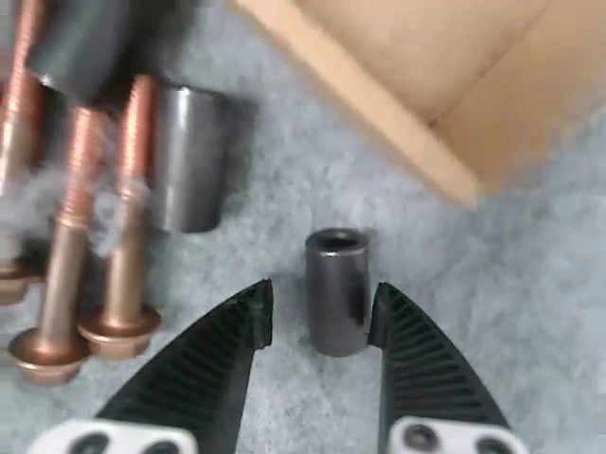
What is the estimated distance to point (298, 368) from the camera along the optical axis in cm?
14.7

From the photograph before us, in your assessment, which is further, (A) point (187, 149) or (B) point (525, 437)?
(B) point (525, 437)

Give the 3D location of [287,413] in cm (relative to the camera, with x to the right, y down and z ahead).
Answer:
(-0.4, 6.7, 15.1)

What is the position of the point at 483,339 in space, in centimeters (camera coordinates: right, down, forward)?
(6.7, 4.2, 15.7)

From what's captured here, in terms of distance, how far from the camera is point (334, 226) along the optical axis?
0.134 metres

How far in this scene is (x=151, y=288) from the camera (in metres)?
0.129

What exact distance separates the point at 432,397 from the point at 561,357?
4.47 inches

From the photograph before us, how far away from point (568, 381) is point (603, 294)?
38mm

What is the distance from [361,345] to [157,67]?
9.9 cm

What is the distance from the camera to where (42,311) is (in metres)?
0.118

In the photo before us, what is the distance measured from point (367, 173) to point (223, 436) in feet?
0.266

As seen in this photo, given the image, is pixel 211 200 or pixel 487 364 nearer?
pixel 211 200

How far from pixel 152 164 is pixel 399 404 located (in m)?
0.083

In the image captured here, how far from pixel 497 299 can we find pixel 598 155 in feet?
0.192

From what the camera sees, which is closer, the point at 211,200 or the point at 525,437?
the point at 211,200

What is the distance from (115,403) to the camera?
0.262ft

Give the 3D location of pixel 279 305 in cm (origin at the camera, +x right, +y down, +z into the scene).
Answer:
(-0.6, 2.7, 13.8)

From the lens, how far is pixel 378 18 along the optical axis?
0.119 m

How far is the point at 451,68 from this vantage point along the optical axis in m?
0.127

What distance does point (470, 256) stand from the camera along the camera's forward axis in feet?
0.478

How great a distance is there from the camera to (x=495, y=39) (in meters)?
0.126
